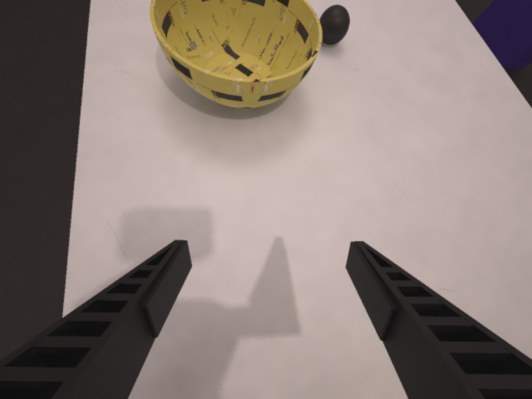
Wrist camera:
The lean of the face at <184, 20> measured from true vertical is 26 degrees.
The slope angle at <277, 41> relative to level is 52 degrees.
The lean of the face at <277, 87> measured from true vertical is 5 degrees.
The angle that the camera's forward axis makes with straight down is 21 degrees.
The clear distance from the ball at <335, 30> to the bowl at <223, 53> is 2.4 in.
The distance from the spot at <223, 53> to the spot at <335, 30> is 6.0 in.
